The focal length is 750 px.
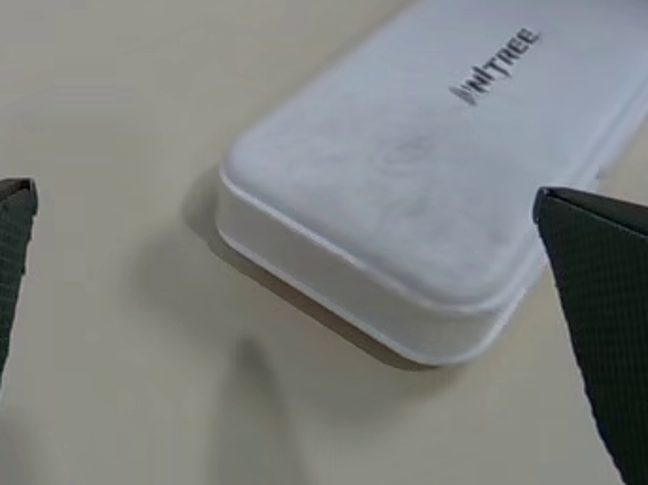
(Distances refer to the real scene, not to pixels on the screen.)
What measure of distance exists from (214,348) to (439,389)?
0.164ft

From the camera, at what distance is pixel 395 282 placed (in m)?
0.16

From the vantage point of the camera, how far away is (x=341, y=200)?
0.17 m

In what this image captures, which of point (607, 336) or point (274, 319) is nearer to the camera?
point (607, 336)

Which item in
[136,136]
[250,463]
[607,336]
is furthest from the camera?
[136,136]

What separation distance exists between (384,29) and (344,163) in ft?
0.20

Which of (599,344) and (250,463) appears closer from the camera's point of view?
(599,344)

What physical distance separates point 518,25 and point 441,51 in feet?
0.10

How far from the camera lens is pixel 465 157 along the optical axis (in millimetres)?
182

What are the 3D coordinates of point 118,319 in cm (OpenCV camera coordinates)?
(-4.8, 1.8, 17.2)

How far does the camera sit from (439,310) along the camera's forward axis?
15.8cm

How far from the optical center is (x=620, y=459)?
0.09 metres

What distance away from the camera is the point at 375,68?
0.662 feet

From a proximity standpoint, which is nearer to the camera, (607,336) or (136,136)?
(607,336)

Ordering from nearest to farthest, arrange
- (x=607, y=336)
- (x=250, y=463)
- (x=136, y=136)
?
(x=607, y=336)
(x=250, y=463)
(x=136, y=136)

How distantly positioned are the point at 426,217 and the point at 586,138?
0.06m

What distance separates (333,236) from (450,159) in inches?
1.50

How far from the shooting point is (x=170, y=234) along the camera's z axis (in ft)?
0.62

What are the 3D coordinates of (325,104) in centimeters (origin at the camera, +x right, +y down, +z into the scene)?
(0.0, -3.5, 18.9)

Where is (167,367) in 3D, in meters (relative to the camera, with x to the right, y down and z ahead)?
(-0.035, 0.027, 0.166)

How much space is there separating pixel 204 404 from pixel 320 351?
2.8 cm

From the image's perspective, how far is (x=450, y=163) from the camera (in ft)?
0.59

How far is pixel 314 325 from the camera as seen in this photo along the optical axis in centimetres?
17.6
